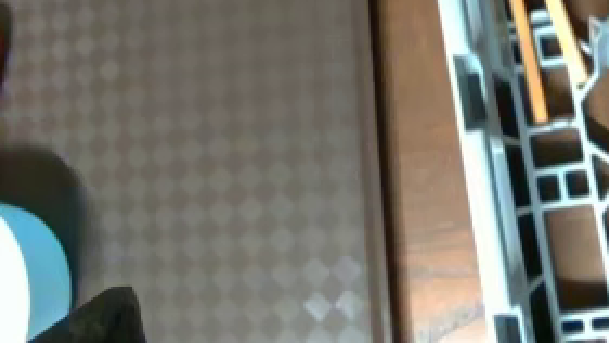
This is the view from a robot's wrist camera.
Q1. Estimate the camera's range to the spot at pixel (454, 183). Report lengths in m. No need to be exact. Leave out the unit.
A1. 0.36

Q2. How much distance separates the camera from the serving tray located at (176, 27)? Report lengths in m. No need to be exact. Leave out the unit.
A2. 0.42

